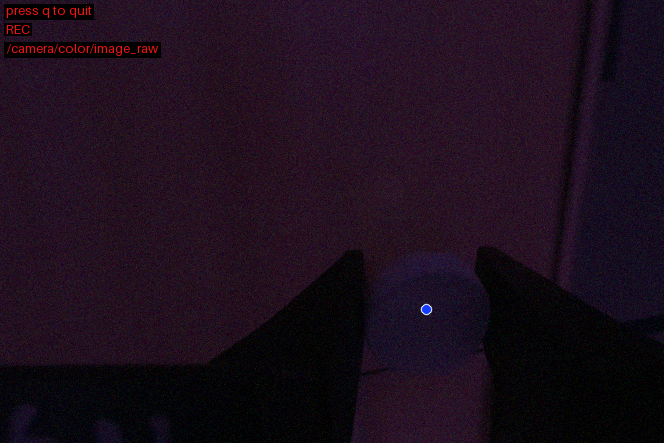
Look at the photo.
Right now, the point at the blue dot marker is 1.9 centimeters from the gripper tips.
